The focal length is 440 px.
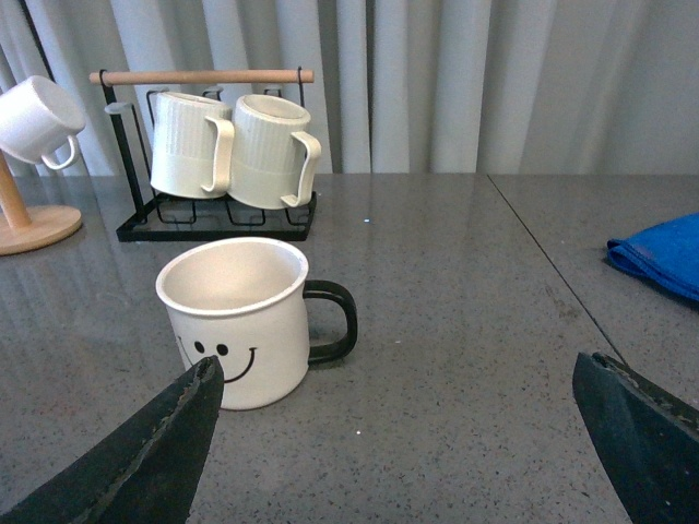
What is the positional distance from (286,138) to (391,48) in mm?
281

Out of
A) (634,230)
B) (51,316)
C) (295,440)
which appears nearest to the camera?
(295,440)

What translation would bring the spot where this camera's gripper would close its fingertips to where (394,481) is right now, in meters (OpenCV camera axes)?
(0.017, 0.098, 0.143)

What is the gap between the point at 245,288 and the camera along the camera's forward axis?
0.329 metres

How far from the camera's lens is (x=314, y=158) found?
417mm

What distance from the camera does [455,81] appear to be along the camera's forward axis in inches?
24.81

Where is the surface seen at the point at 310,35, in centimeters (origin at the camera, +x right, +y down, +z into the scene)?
(-5.4, -32.1, 59.8)

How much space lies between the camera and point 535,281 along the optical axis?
1.379 ft

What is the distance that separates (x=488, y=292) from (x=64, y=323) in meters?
0.376

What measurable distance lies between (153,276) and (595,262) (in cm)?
45.3

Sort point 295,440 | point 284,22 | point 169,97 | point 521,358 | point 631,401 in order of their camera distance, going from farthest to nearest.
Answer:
point 284,22 > point 169,97 > point 521,358 > point 295,440 > point 631,401

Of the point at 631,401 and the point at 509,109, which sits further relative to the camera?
the point at 509,109

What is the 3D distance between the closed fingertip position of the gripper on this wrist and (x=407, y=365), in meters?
0.231

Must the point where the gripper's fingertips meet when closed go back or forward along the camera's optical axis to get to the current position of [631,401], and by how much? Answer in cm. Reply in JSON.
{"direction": "back", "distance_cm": 1.9}

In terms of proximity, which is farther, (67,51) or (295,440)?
(67,51)

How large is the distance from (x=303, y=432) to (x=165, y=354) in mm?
134

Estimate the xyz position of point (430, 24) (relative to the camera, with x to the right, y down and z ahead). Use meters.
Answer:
(0.114, -0.342, 0.607)

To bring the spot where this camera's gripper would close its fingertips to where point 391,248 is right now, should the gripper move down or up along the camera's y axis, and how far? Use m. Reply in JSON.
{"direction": "up", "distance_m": 0.044}

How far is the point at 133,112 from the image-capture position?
0.444 m

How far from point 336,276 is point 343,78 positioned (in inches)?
13.67

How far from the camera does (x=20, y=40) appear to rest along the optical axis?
599 mm

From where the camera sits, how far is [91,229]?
0.540 m

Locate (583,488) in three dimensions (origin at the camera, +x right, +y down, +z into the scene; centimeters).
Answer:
(12.9, 12.2, 23.8)

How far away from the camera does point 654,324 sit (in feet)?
1.177

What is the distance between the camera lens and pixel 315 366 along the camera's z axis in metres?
0.324

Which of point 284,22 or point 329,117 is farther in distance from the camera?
point 329,117

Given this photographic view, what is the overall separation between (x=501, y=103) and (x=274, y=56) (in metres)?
0.343
